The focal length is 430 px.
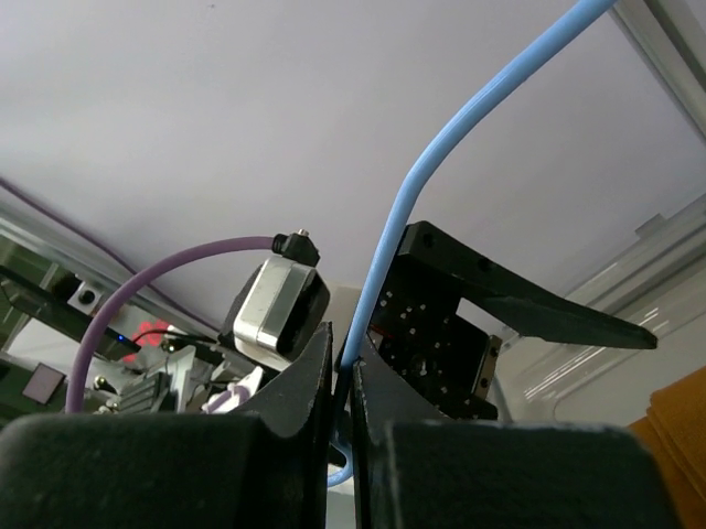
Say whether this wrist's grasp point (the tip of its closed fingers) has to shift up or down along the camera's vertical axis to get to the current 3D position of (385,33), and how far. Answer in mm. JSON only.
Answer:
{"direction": "up", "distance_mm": 291}

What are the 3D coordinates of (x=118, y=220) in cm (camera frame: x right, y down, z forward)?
(-35.9, -7.2, 65.7)

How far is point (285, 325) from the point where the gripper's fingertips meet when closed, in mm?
45

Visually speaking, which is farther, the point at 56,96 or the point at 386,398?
the point at 56,96

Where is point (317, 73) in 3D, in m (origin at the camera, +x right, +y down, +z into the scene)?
(-0.043, -0.236, 0.521)

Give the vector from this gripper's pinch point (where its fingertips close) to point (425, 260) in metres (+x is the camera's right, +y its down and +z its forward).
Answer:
(0.040, -0.024, 0.070)

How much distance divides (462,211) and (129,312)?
0.572 metres

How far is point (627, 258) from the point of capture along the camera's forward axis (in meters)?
0.556

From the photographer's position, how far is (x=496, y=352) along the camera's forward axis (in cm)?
26.2

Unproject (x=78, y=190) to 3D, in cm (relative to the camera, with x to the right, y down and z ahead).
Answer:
(-40.2, -11.5, 62.8)

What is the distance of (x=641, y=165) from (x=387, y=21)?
0.392 meters

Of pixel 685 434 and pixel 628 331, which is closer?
pixel 628 331

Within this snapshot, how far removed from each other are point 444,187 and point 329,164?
0.543 ft

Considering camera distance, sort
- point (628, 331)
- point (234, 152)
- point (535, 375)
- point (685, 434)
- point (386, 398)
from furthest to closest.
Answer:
point (535, 375) > point (234, 152) > point (685, 434) > point (628, 331) > point (386, 398)

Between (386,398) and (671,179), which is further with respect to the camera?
(671,179)

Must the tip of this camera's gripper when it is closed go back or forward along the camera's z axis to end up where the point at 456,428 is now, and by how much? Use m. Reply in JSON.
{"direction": "back", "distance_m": 0.115}

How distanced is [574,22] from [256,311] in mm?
153

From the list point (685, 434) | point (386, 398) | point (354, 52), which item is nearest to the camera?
point (386, 398)

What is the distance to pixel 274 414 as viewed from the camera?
74mm

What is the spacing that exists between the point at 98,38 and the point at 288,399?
592mm

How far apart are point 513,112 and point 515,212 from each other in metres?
0.147

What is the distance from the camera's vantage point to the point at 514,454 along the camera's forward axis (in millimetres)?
32

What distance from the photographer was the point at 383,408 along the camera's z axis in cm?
7.7

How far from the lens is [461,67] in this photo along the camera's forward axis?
20.40 inches

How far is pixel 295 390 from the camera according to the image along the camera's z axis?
8.7 centimetres

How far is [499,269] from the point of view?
0.221 meters

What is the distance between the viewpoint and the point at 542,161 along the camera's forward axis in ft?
1.923
